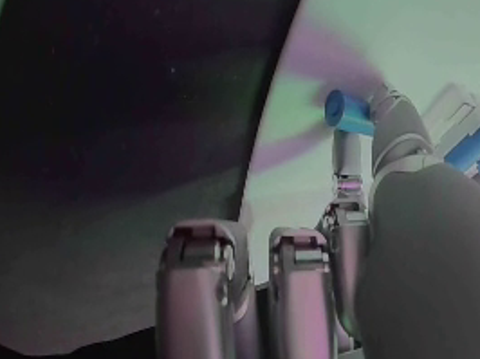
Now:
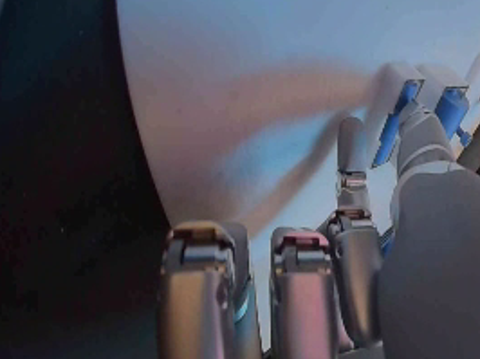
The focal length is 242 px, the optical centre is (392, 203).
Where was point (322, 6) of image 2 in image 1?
[437, 22]
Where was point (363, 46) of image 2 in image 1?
[446, 62]
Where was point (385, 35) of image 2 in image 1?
[461, 61]
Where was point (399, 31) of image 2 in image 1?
[471, 62]
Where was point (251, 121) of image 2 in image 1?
[357, 76]
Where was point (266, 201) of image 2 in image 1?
[330, 144]
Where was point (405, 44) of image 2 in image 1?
[470, 73]
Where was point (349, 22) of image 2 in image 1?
[446, 41]
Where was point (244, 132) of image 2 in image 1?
[349, 81]
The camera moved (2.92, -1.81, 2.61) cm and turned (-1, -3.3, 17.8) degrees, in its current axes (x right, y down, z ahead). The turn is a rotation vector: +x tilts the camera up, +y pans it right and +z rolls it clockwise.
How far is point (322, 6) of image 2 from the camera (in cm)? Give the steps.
Match in image 1: (437, 22)
Lens distortion: too large to triangulate
Depth by eye ≈ 7.2 cm
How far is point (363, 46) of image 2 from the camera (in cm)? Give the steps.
Match in image 1: (446, 62)
Lens distortion: too large to triangulate
Depth by eye ≈ 9.9 cm
